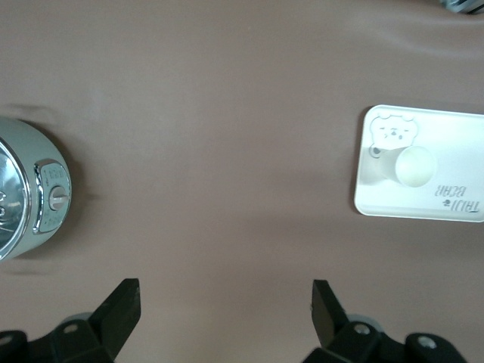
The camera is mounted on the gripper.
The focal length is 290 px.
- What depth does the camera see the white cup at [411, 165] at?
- 21.0 in.
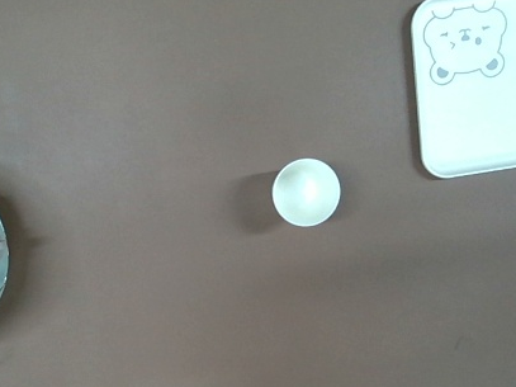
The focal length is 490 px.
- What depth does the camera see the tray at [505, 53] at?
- 24.0 in.
